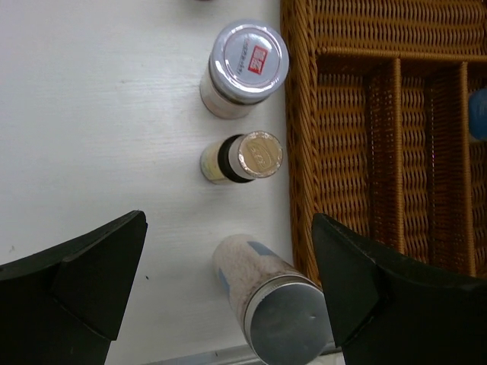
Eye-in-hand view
How far am I from the tray at 304,152, measured at the fingertips? [inches] Roughly is fine. Number only.

6

What is the fingertip distance to the cylinder at 274,304? [inches] Roughly is fine. Number only.

3

